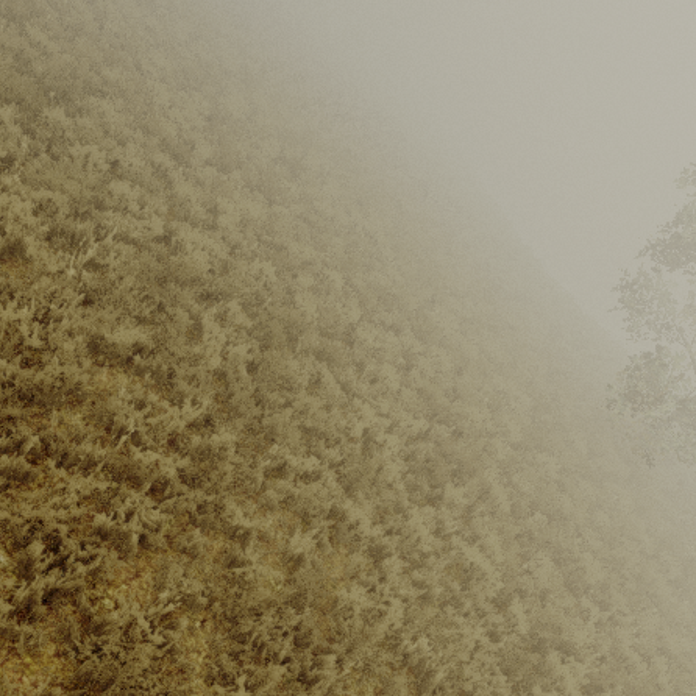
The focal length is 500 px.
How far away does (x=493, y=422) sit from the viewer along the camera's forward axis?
410 inches

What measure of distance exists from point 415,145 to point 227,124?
3013 cm

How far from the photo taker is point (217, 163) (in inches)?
464

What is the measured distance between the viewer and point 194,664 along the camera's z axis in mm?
3737

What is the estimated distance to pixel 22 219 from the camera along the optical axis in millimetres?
6061

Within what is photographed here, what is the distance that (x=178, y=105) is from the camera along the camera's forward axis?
1279 centimetres

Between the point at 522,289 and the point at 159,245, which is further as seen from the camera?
the point at 522,289

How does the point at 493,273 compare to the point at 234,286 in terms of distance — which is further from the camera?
the point at 493,273

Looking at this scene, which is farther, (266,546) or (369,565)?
(369,565)

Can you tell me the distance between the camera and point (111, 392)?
5.53 m

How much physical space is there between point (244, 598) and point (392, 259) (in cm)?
1219

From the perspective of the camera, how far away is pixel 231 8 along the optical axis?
2934 cm

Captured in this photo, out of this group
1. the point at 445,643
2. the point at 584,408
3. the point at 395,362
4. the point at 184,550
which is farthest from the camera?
the point at 584,408

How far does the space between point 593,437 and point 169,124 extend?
14.0 metres

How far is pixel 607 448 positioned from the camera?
566 inches

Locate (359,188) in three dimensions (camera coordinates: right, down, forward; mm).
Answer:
(407, -5690, 18770)

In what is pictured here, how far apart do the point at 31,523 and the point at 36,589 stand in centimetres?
47

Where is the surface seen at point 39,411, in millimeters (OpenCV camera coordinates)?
(-3030, 636, 4818)

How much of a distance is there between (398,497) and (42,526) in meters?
4.67

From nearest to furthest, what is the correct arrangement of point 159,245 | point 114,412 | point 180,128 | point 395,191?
1. point 114,412
2. point 159,245
3. point 180,128
4. point 395,191

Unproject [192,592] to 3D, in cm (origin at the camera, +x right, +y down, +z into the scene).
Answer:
(-136, 215, 416)

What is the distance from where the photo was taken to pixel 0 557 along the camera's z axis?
12.1ft
